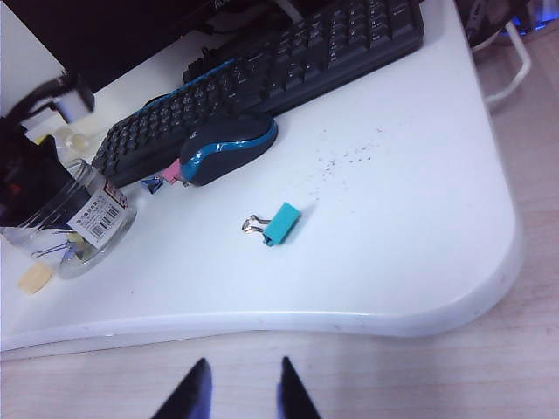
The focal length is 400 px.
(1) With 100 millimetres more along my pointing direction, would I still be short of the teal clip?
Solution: Yes
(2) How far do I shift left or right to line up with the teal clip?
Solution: 2 millimetres to the right
